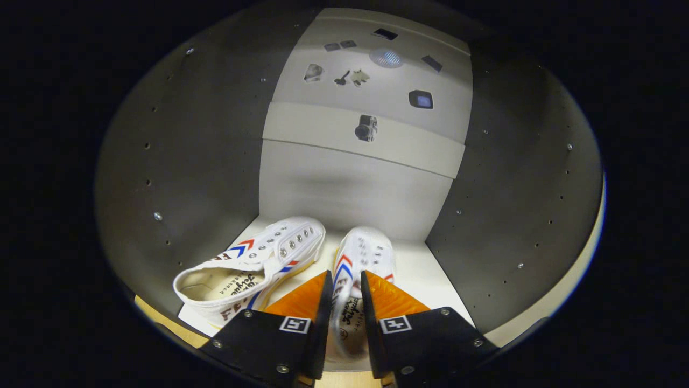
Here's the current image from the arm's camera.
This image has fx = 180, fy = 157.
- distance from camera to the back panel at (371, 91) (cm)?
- I'd estimate 21.8 centimetres.
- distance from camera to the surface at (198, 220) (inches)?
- I'd say 5.2 inches.
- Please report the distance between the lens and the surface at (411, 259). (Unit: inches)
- It's 10.2 inches away.
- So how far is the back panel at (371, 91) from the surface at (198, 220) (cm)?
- About 29.8 centimetres.
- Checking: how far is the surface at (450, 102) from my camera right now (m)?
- Estimated at 0.219 metres.
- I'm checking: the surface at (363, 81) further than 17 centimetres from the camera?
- Yes.
